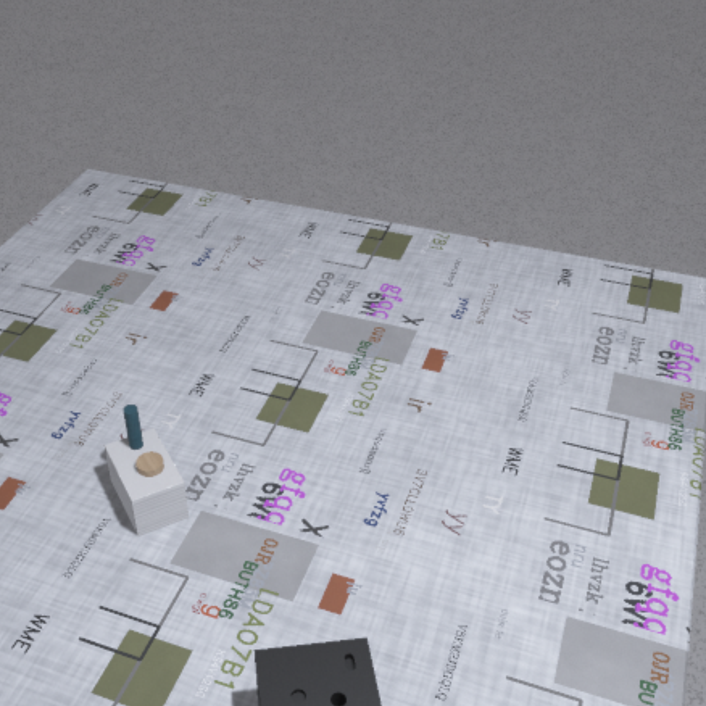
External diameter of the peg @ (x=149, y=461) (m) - 0.02 m
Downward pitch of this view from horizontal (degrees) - 39°
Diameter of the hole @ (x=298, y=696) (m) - 0.01 m
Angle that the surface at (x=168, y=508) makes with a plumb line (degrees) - 0°
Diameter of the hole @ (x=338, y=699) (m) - 0.01 m
